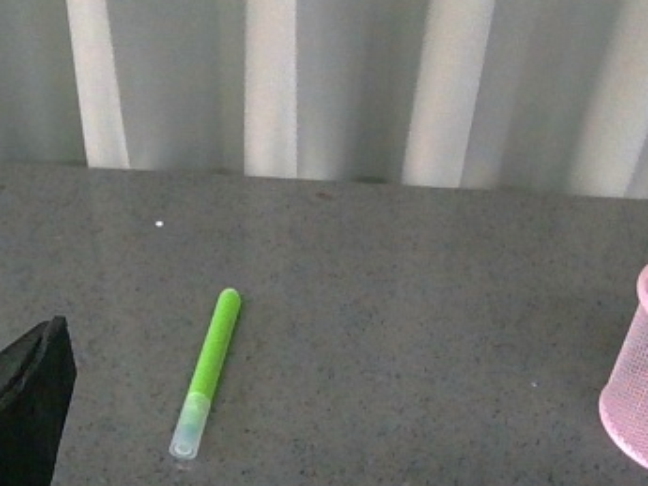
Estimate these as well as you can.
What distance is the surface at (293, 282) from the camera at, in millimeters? 557
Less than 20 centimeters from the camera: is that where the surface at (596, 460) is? No.
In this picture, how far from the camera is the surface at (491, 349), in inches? 20.1
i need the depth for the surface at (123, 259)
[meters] 0.568
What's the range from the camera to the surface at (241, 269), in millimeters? 566
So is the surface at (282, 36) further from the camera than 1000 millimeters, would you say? No.
